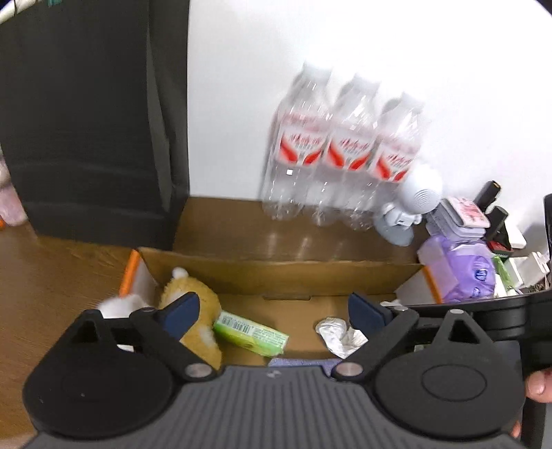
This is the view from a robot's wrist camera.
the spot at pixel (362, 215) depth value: 15.2 inches.
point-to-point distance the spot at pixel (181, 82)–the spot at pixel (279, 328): 11.5 inches.
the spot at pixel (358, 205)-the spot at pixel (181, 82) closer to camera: The spot at pixel (181, 82).
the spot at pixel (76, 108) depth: 6.4 inches.
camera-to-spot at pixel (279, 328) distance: 10.4 inches.
